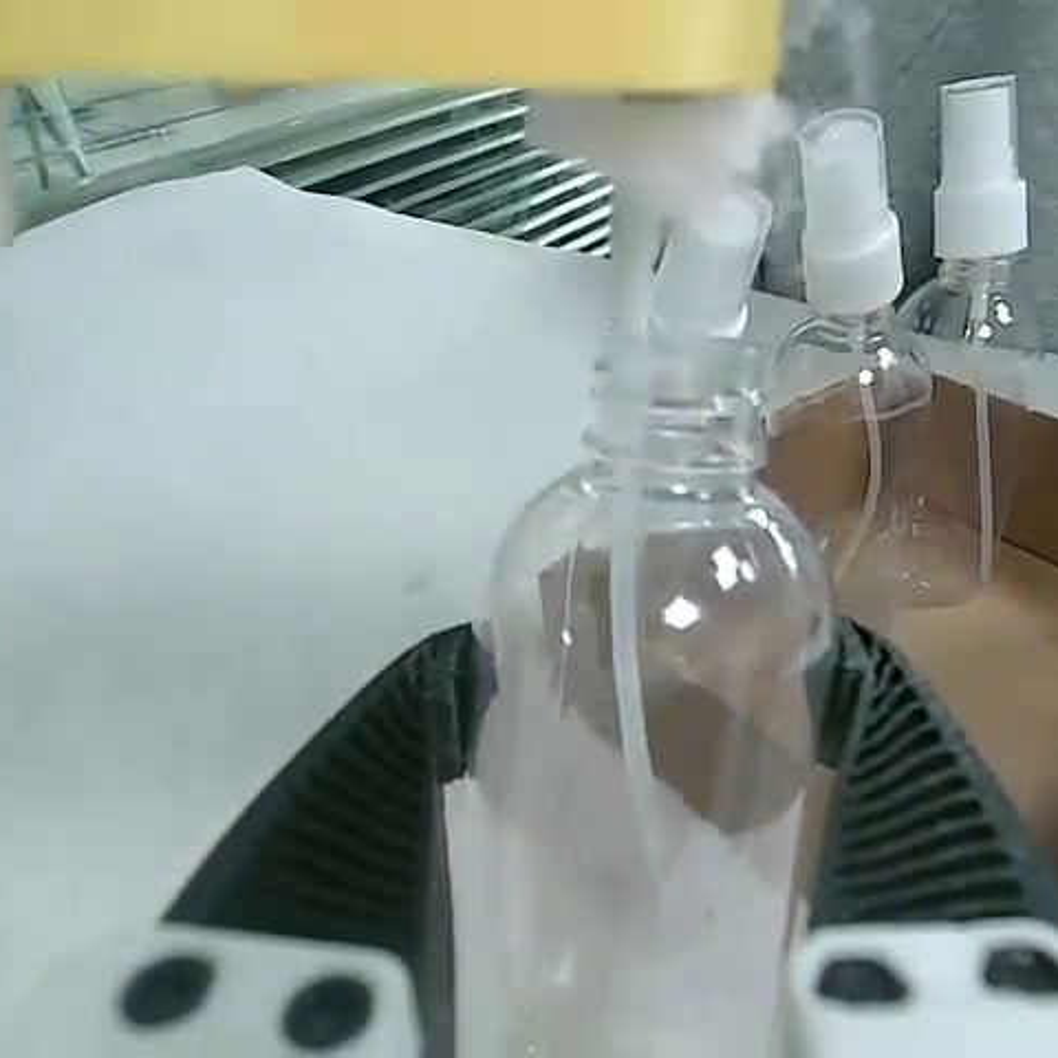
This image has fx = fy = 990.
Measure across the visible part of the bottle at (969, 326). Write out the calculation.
Actual size ~ 15.2 cm
Edges: (967, 82), (972, 594)
Apparent size = sqrt((972 - 967)**2 + (594 - 82)**2) = 512 px
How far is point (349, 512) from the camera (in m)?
0.374
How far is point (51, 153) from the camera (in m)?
0.620
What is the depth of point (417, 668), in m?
0.120
